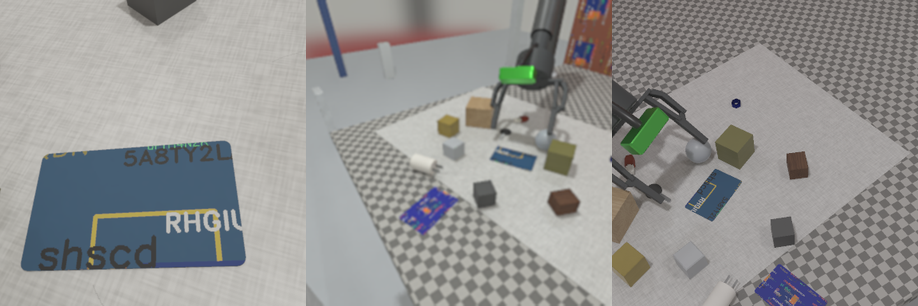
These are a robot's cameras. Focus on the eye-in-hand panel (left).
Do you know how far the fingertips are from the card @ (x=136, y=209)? 0.056 m
